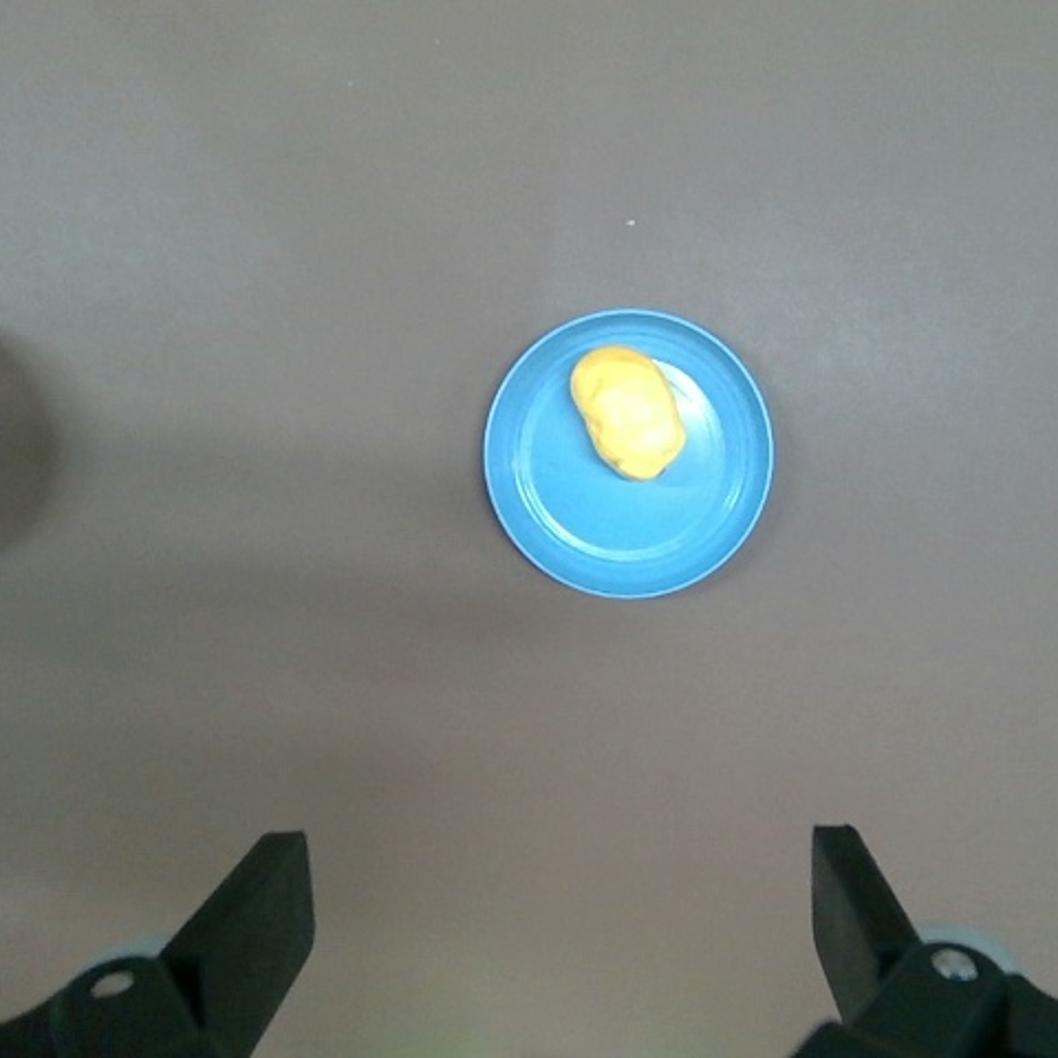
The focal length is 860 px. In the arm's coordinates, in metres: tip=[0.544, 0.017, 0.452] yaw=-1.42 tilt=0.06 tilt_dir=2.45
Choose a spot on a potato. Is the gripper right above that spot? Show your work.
Potato: at (629, 411)
Going straight down, the gripper lands at: (624, 519)
Error right in the picture ≈ 0.005 m
Error up in the picture ≈ 0.077 m
Picture right, in the arm's axes = (cos(yaw), sin(yaw)) = (cos(-1.42), sin(-1.42)) = (0.150, -0.989)
Picture up, in the arm's axes = (-sin(yaw), cos(yaw)) = (0.989, 0.150)
Move = error right × picture right + error up × picture up = 0.005 × (0.150, -0.989) + 0.077 × (0.989, 0.150) = (0.077, 0.007) m
Goal = tip + move = (0.544, 0.017) + (0.077, 0.007) = (0.621, 0.024) m
Length of the move = √(0.077² + 0.007²) = 0.077 m
Lined up (within 0.02 m)? 0.077 ≥ 0.02, so no
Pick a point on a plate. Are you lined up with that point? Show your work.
Plate: at (655, 532)
Going straight down, the gripper lands at: (624, 519)
Error right in the picture ≈ 0.022 m
Error up in the picture ≈ -0.009 m
Picture right, in the arm's axes = (cos(yaw), sin(yaw)) = (cos(-1.42), sin(-1.42)) = (0.150, -0.989)
Picture up, in the arm's axes = (-sin(yaw), cos(yaw)) = (0.989, 0.150)
Move = error right × picture right + error up × picture up = 0.022 × (0.150, -0.989) + (-0.009) × (0.989, 0.150) = (-0.006, -0.023) m
Goal = tip + move = (0.544, 0.017) + (-0.006, -0.023) = (0.538, -0.006) m
Length of the move = √((-0.006)² + (-0.023)²) = 0.024 m
Lined up (within 0.02 m)? 0.024 ≥ 0.02, so no
